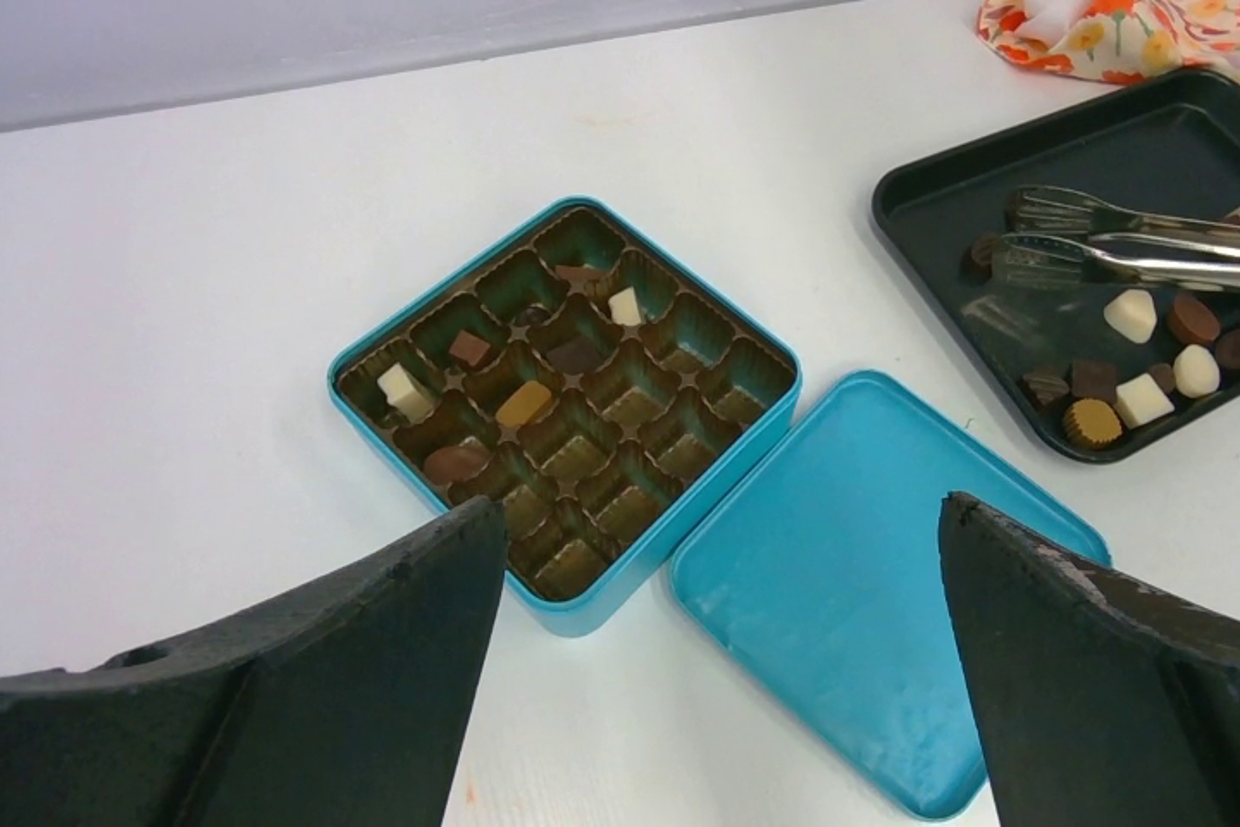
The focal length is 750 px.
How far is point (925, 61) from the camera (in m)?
0.599
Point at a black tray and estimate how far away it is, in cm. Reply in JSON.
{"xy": [1177, 147], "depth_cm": 57.4}
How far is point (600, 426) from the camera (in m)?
0.410
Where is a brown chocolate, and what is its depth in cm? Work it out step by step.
Pixel: (1192, 323)
Edges: (1171, 305), (1213, 340)
Span in pixels = sqrt((1213 - 1171)^2 + (340 - 305)^2) = 55 px
True span ≈ 3.3 cm
Distance = focal length * true span / span in pixels = 750 * 3.3 / 55 = 45.0 cm
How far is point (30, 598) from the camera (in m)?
0.368
